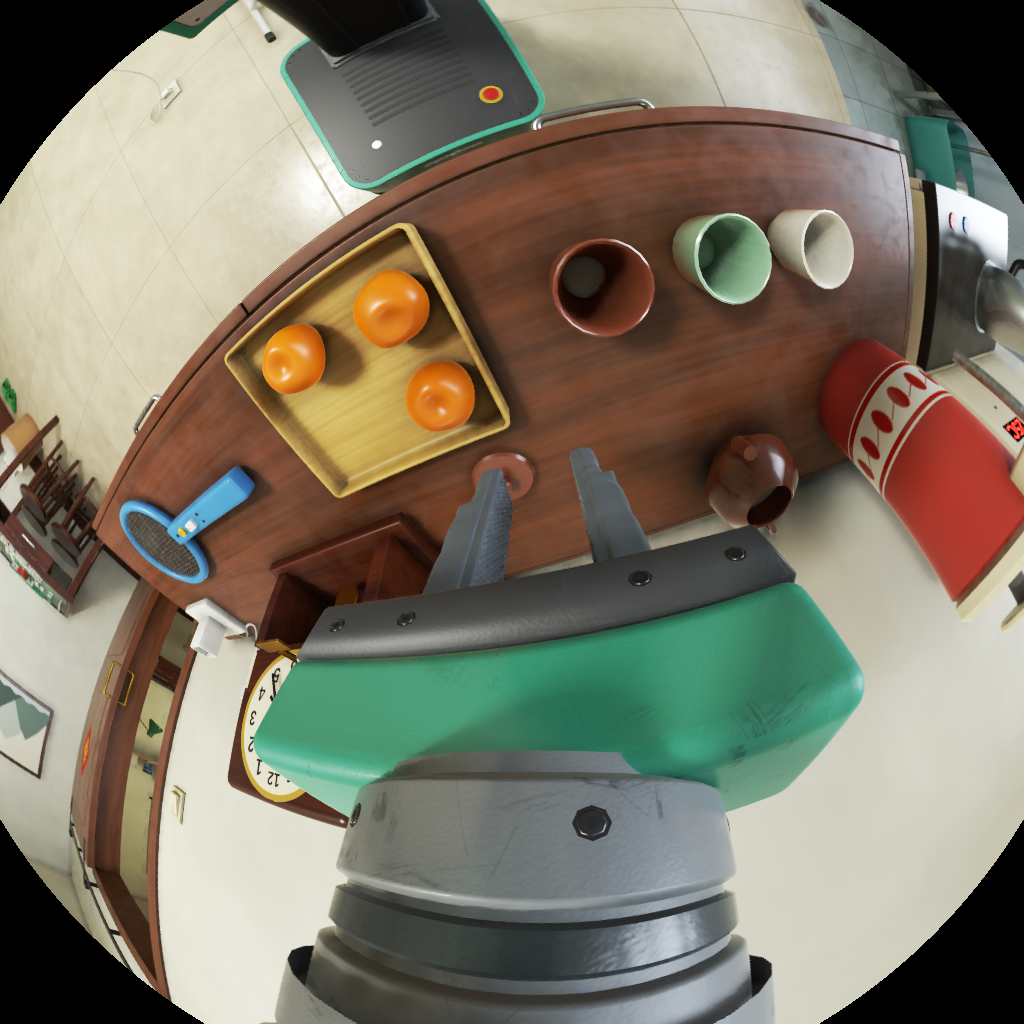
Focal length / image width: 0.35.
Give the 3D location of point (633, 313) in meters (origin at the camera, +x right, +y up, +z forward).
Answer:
(0.083, 0.135, 0.210)

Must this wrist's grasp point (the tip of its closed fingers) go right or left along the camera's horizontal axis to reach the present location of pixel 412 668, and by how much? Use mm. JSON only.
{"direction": "left", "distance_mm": 33}

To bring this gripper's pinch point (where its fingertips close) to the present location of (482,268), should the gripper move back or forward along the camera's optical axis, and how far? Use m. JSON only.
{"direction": "forward", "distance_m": 0.043}

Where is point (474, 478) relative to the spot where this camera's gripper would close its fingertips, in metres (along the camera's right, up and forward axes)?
(-0.053, 0.018, 0.179)

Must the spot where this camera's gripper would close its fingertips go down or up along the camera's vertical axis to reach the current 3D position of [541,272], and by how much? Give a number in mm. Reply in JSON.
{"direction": "up", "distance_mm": 165}

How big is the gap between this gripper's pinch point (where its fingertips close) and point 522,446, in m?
0.169

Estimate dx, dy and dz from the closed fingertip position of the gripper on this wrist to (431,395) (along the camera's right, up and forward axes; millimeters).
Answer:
(-74, 69, 66)

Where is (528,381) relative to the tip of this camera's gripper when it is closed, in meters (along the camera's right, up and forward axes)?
(0.000, 0.097, 0.114)

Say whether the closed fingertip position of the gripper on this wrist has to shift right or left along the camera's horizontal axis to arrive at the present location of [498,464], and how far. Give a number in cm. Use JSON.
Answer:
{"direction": "left", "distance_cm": 2.8}

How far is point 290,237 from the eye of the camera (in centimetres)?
70.7

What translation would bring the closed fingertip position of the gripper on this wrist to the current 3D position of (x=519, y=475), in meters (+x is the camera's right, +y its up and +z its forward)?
(-0.007, 0.020, 0.179)

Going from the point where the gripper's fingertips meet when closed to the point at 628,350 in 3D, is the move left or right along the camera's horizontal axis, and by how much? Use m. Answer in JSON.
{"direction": "right", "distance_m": 0.086}

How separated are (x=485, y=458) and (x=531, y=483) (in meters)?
0.056

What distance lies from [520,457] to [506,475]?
0.025 metres

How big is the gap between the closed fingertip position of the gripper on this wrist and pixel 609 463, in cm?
20.5

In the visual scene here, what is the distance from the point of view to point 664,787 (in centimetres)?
3.1

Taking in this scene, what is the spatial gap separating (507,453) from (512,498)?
0.190ft

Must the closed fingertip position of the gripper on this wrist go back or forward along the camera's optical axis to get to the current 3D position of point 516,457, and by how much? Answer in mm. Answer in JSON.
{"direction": "forward", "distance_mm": 164}

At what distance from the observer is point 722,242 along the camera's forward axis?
0.194m

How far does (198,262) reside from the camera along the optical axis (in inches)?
26.08
